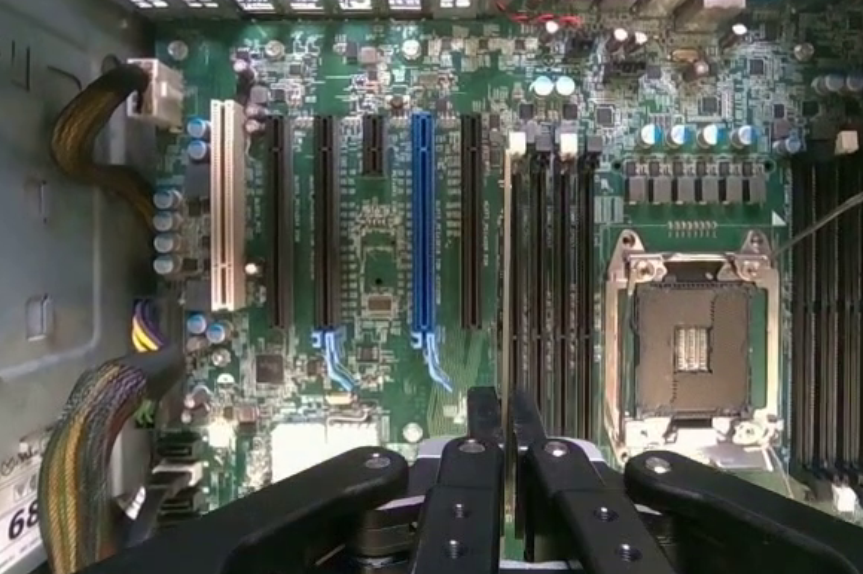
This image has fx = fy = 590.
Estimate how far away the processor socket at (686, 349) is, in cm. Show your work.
True size ~ 7.5 cm
Edge pixels: (607, 349), (778, 349)
Size in the image = 778 - 607 = 171 px
Depth = focal length * true size / size in the image = 590 * 7.5 / 171 = 25.9 cm
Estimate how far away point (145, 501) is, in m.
0.226
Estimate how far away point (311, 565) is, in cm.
9.2
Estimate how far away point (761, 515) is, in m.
0.087
